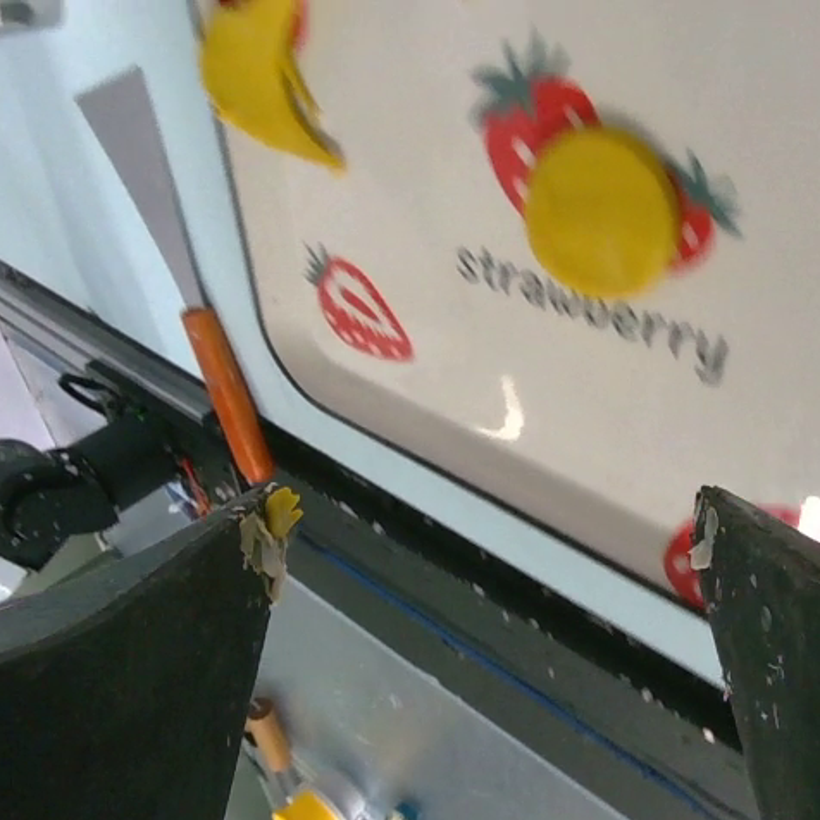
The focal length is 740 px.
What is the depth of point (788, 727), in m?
0.10
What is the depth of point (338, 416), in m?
0.38
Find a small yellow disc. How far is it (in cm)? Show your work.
Pixel: (602, 207)
Edges: (602, 128), (602, 297)
Apparent size = 297 - 128 = 169 px
True size ≈ 5.3 cm
Distance = focal length × true size / apparent size = 740 × 5.3 / 169 = 23.2 cm
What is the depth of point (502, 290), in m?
0.28
